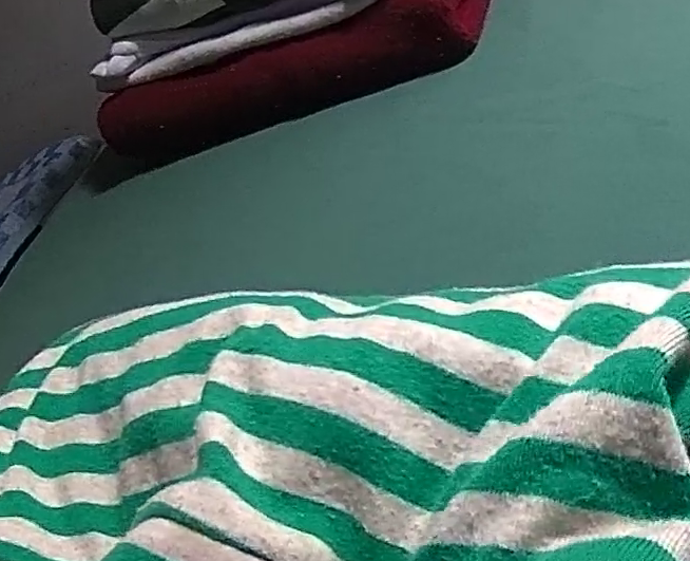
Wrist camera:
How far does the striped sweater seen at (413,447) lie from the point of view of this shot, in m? 0.14 m
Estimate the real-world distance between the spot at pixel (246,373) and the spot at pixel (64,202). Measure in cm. 46 cm
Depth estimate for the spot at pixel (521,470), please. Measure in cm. 11 cm
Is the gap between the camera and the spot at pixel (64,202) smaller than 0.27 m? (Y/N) N
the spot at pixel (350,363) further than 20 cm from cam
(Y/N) N
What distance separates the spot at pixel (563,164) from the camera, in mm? 305 mm
